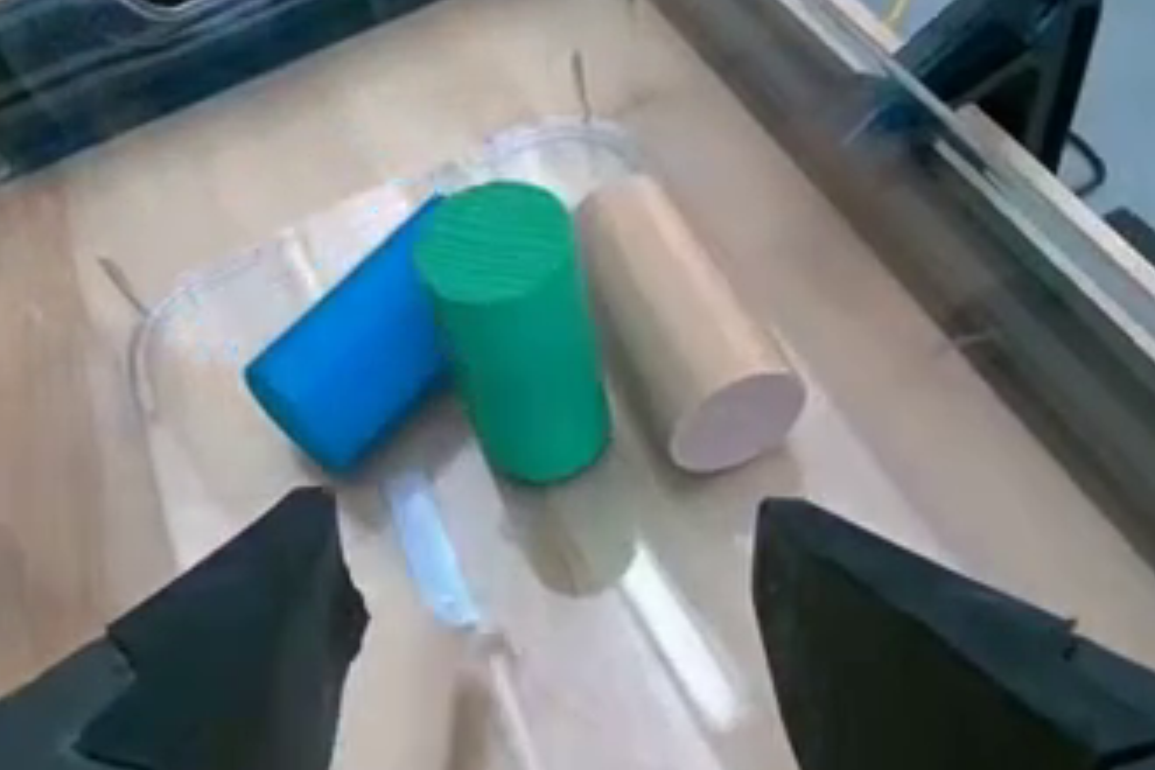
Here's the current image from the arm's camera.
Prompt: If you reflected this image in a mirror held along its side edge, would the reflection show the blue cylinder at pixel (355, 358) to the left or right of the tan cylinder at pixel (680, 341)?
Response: right

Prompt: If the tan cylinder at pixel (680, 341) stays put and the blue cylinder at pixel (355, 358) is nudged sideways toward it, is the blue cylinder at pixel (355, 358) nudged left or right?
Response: right

